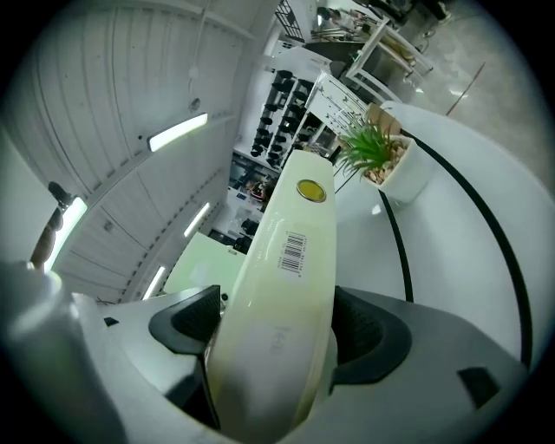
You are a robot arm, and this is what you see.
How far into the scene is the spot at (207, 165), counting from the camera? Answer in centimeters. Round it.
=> 331 cm
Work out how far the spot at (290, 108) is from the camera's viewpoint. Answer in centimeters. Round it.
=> 204 cm
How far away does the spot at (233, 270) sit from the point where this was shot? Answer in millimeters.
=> 449 mm
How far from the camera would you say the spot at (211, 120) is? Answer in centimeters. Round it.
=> 233 cm
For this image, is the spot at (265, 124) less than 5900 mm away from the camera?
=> yes
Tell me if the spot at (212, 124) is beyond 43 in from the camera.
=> yes
